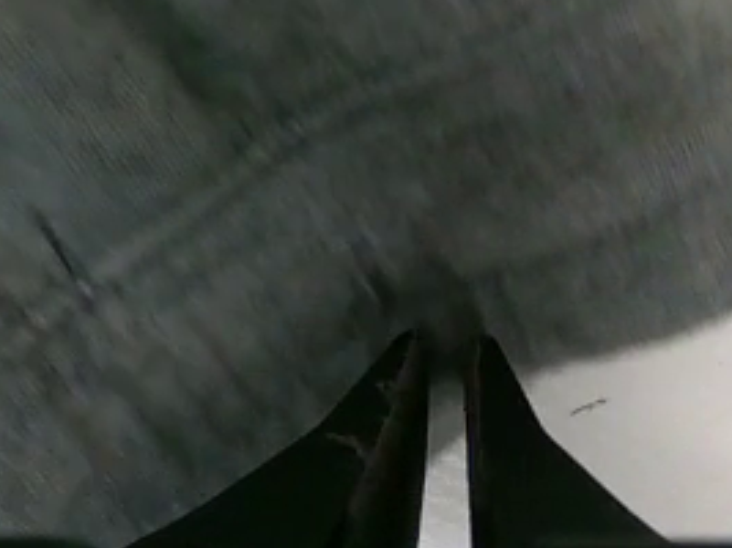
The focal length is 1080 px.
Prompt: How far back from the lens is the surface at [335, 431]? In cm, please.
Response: Around 11.0 cm.

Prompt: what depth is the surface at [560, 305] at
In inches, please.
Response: Roughly 6.6 in.

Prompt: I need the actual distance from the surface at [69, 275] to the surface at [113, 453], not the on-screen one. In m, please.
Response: Estimated: 0.026 m.

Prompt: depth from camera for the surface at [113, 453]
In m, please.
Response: The depth is 0.156 m.

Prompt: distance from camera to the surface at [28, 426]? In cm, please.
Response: About 15.3 cm.

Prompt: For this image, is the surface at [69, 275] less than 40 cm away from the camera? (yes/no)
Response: yes

